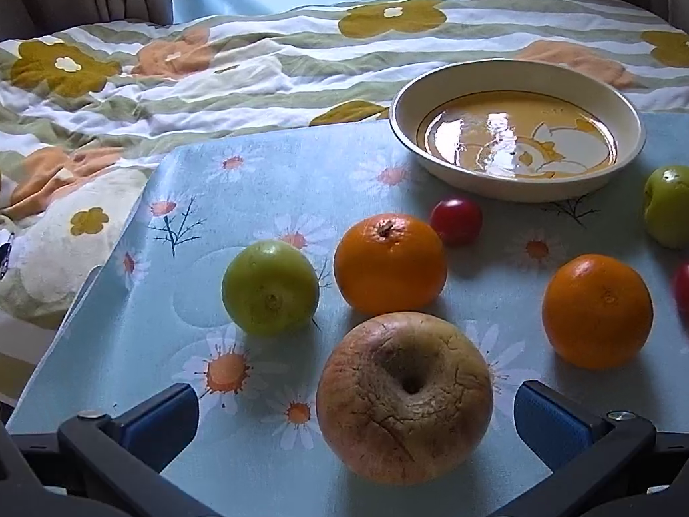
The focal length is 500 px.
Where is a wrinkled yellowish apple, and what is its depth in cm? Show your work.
Location: (405, 396)
Edges: (339, 459), (469, 340)
Apparent size = sqrt((469 - 339)^2 + (459 - 340)^2) = 176 px
Real size ≈ 6.9 cm
Distance from the camera = focal length * real size / apparent size = 500 * 6.9 / 176 = 19.6 cm
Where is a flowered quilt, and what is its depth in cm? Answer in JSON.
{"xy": [98, 93], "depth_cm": 103.9}
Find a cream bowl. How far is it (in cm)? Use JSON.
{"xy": [405, 126], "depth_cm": 37.3}
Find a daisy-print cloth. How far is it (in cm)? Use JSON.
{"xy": [258, 206], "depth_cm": 36.8}
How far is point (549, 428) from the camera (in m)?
0.12
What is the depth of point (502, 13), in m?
1.05
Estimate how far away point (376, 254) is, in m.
0.25
